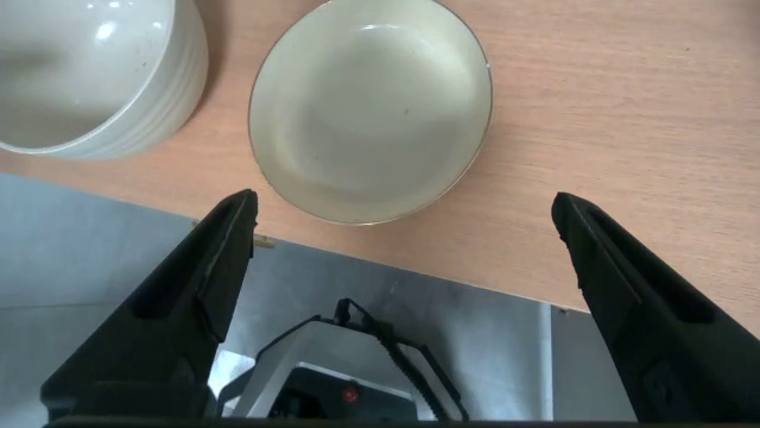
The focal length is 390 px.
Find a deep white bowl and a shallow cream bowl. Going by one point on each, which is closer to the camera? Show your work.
Deep white bowl: at (95, 71), depth ≈ 29.6 cm
Shallow cream bowl: at (371, 109), depth ≈ 26.3 cm
Comparison: 26.3 < 29.6
Closer: shallow cream bowl
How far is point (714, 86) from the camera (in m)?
0.218
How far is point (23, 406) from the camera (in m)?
0.607
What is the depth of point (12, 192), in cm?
52.1
